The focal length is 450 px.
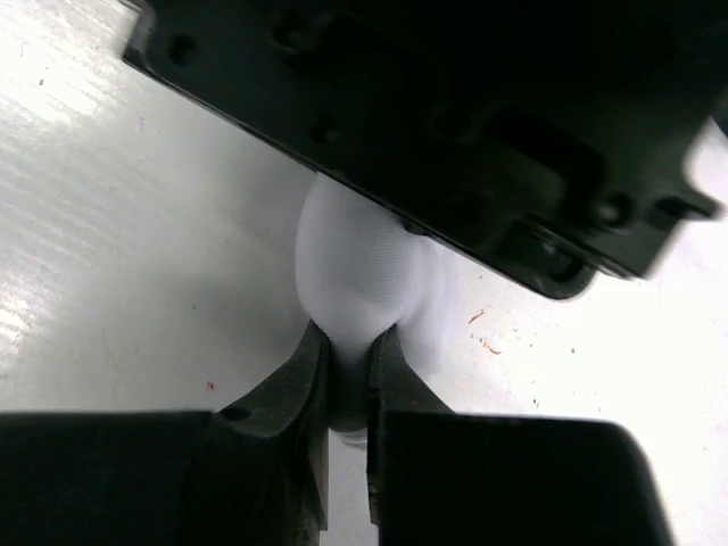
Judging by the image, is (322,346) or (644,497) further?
(322,346)

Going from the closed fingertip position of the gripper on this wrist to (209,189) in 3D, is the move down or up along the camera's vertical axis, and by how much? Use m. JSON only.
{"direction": "up", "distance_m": 0.043}

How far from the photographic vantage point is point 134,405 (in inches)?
5.28

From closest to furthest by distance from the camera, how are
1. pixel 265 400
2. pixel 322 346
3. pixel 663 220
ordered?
pixel 663 220
pixel 265 400
pixel 322 346

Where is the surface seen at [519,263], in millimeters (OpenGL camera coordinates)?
(20, 1, -62)

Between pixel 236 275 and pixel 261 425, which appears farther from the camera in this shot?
pixel 236 275

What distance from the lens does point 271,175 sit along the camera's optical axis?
0.475ft

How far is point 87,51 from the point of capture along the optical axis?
0.120 m

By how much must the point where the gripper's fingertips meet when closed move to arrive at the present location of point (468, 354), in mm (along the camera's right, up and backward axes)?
(45, -16, -38)

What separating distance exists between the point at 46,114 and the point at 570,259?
0.439 ft

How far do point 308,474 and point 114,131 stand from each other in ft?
0.353

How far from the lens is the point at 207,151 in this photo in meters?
0.136

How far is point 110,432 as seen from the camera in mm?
33

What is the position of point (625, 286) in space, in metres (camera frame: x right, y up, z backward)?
(0.128, -0.008, -0.225)

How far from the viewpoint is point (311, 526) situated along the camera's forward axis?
8.4cm

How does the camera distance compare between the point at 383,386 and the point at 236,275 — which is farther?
the point at 236,275

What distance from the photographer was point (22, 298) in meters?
0.119

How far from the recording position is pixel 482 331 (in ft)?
0.620

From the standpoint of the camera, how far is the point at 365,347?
0.126 meters

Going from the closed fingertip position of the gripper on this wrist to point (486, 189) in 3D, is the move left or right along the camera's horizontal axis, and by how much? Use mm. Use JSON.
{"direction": "right", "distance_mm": 18}

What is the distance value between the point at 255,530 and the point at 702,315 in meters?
0.289

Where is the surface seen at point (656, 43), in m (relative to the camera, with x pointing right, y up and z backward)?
(0.028, 0.022, -0.043)

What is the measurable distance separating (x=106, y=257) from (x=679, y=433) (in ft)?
1.006

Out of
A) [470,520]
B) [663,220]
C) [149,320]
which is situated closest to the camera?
[470,520]

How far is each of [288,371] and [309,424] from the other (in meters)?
0.019

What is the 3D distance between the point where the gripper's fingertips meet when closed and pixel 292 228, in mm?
39

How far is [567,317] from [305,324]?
12.7cm
